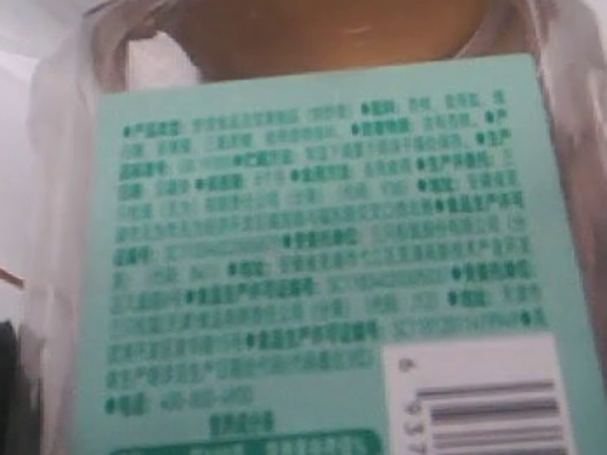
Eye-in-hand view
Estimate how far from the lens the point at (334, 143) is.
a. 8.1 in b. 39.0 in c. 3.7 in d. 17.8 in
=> c.
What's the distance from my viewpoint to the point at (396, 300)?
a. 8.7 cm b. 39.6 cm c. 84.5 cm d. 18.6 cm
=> a.
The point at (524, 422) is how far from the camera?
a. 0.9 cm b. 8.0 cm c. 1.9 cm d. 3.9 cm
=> b.
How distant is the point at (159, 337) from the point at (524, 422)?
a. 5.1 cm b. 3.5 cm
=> b.
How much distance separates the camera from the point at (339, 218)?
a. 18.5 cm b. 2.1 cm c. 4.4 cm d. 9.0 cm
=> d.
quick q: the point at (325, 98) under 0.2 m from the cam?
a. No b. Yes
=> b.
